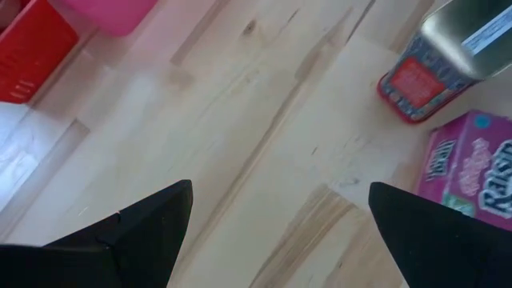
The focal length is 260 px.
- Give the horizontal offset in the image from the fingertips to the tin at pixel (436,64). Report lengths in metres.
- Right 0.089 metres
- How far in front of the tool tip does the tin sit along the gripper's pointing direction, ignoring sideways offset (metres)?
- 0.053 metres
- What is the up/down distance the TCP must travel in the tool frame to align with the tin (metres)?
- Up 0.050 metres
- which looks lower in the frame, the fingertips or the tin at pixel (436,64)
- The fingertips
